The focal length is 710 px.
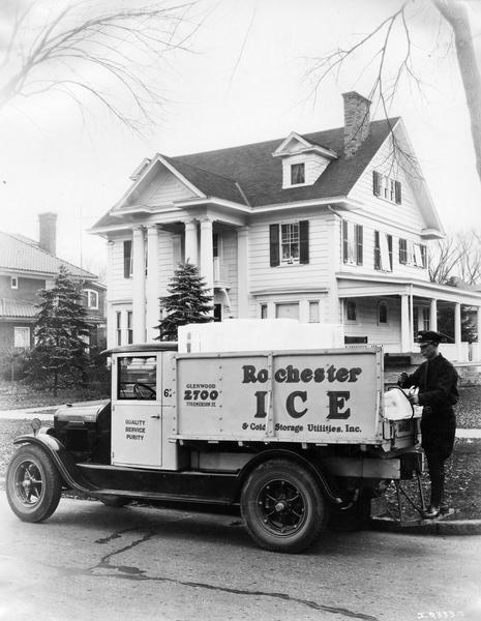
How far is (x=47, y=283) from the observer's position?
15.6ft

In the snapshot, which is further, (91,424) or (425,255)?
(425,255)

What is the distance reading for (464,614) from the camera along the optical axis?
3.52m

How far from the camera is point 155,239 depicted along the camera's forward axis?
24.7 ft

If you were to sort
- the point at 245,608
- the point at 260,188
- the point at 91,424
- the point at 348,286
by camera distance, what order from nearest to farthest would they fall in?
the point at 245,608
the point at 91,424
the point at 348,286
the point at 260,188

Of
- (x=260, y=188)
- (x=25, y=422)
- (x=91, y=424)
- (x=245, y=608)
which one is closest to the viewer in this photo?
(x=245, y=608)

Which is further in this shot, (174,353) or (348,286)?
(348,286)

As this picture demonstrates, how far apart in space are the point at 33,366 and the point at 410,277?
541cm

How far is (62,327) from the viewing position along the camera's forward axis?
499 cm

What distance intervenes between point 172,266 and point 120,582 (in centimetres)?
357

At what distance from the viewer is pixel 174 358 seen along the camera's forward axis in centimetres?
576

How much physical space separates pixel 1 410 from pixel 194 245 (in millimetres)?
3892

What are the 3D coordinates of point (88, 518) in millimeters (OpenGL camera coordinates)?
(-1430, -1950, -6707)

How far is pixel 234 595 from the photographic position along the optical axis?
4.26 meters

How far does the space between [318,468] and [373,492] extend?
86 centimetres

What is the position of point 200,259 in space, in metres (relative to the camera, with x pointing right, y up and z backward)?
(-0.41, 0.52, -7.23)

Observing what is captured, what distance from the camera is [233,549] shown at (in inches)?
220

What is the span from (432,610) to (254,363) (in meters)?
2.29

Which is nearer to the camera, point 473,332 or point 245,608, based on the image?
point 245,608

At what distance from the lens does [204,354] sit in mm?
5625

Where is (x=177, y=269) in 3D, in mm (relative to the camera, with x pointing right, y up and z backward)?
(-648, 420, -7328)

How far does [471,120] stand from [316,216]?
5152 mm

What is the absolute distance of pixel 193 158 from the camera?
5863 mm
